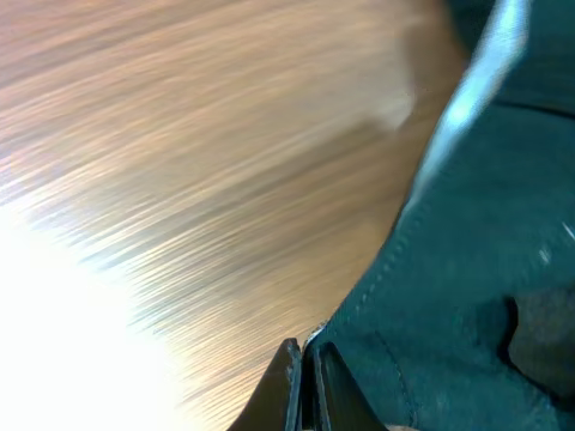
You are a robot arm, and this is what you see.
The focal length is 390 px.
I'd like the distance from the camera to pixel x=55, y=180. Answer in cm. About 25.7 cm
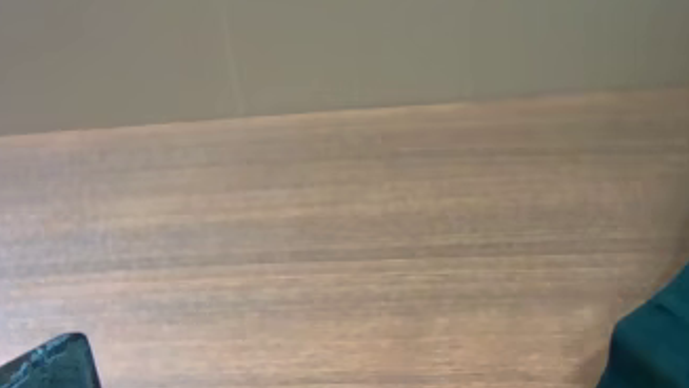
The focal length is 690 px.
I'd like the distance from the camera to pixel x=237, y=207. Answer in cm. About 52.2 cm
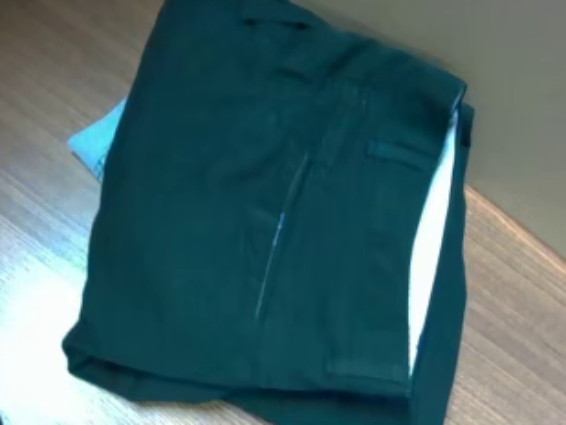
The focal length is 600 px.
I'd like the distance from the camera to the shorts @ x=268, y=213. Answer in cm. About 40.5 cm
